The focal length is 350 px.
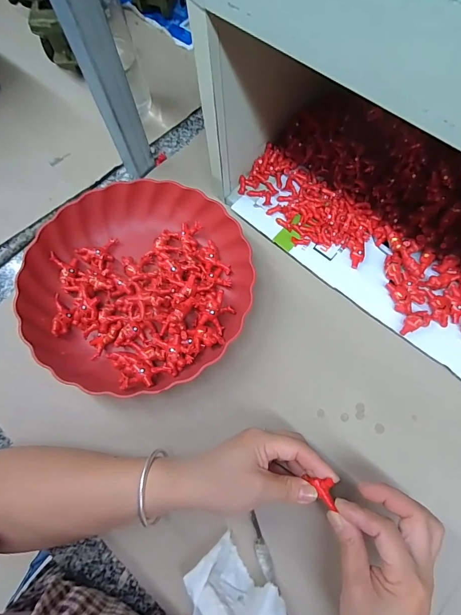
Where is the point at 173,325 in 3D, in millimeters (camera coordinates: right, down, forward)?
(-62, 21, 381)

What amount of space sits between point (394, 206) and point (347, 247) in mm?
77

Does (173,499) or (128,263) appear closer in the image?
(173,499)

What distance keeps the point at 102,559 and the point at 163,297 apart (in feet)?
0.867

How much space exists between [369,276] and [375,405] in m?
0.147

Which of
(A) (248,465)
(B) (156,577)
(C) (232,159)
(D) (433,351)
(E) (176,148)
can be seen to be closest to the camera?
(A) (248,465)

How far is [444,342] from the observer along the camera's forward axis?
37.0cm

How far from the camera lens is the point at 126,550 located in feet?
1.078

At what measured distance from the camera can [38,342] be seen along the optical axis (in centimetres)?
37.7

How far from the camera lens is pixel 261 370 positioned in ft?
1.259

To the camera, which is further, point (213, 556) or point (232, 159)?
point (232, 159)

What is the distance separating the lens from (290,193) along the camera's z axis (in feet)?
1.462

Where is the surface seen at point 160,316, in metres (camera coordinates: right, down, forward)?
(-0.076, 0.011, 0.387)

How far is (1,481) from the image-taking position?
29.2cm

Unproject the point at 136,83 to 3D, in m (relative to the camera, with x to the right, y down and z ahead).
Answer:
(-0.123, -0.295, 0.482)

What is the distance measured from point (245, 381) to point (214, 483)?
0.122m

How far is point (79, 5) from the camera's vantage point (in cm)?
30.7

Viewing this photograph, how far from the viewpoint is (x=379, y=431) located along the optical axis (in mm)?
354

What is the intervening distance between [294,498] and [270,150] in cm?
40.2

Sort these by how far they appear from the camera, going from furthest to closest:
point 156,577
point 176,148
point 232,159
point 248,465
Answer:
point 176,148, point 232,159, point 156,577, point 248,465

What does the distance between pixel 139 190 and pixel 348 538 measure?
0.423 metres

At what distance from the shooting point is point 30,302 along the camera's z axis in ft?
1.291

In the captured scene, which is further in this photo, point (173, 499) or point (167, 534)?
point (167, 534)
